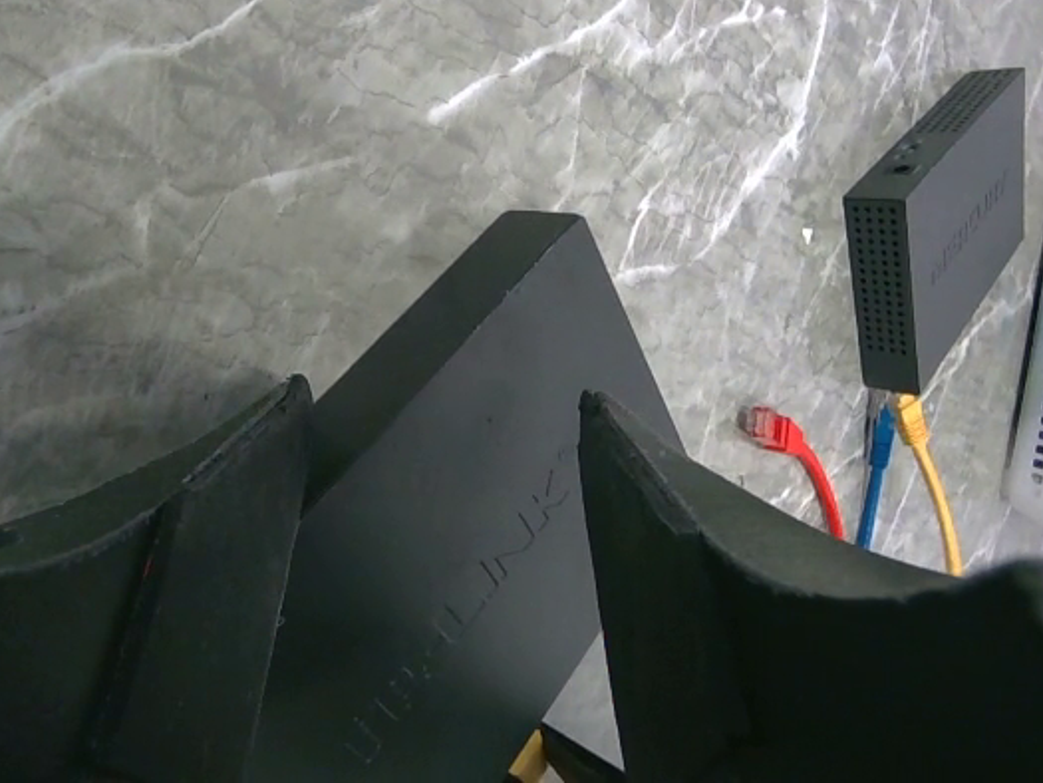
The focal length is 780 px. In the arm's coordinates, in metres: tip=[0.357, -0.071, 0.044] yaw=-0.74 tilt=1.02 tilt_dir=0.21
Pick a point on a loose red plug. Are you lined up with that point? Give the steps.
Loose red plug: pixel (765, 426)
Spot straight below the gripper: (420, 397)
Offset right in the image ~ 0.175 m
Offset up in the image ~ -0.039 m
Image right, in the arm's axes = (cos(yaw), sin(yaw)) = (cos(-0.74), sin(-0.74)) = (0.738, -0.674)
Image up, in the arm's axes = (-sin(yaw), cos(yaw)) = (0.674, 0.738)
Move = offset right * image right + offset up * image up = 0.175 * (0.738, -0.674) + (-0.039) * (0.674, 0.738) = (0.103, -0.147) m
Goal = tip + move = (0.357, -0.071) + (0.103, -0.147) = (0.460, -0.218) m
Distance to move = sqrt(0.103**2 + (-0.147)**2) = 0.179 m
Lined up (within 0.02 m)? 0.179 >= 0.02, so no
